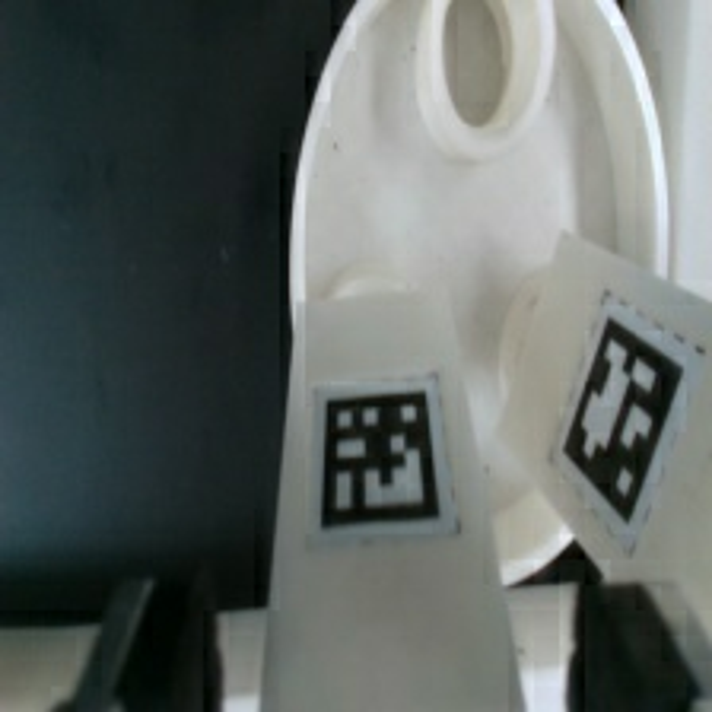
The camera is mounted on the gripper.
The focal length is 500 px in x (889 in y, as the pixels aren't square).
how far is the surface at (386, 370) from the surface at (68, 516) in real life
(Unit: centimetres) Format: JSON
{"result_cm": 11.9}
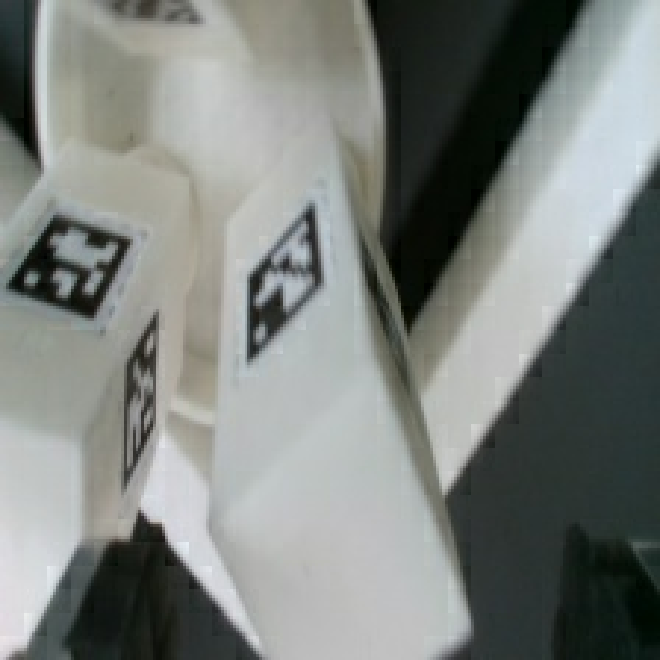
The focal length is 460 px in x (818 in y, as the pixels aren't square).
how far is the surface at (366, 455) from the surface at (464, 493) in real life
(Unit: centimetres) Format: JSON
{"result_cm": 12.9}
